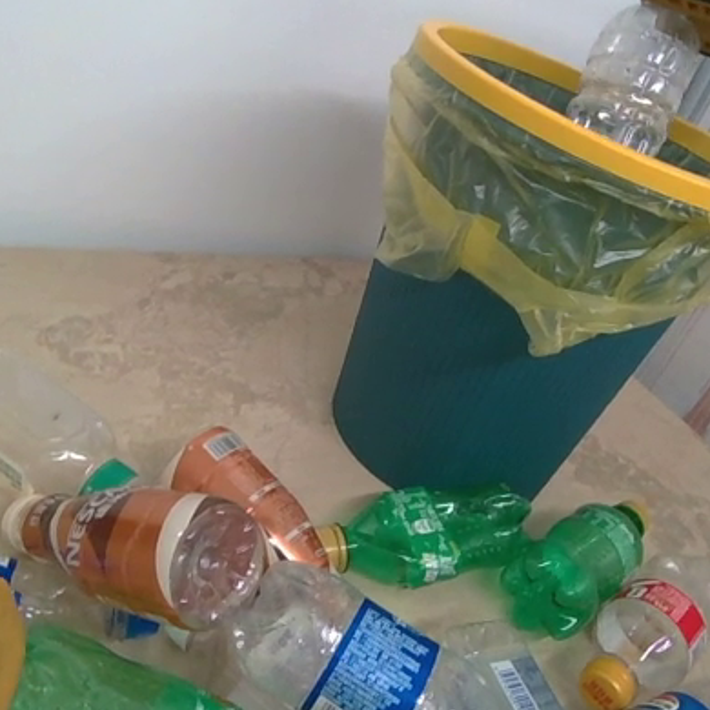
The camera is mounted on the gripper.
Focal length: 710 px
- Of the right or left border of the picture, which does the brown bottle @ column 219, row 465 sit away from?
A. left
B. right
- B.
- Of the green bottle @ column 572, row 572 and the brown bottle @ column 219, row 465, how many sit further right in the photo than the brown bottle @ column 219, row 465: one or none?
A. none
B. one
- B.
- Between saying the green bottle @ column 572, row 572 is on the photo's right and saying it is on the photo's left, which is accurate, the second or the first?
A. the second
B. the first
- B.
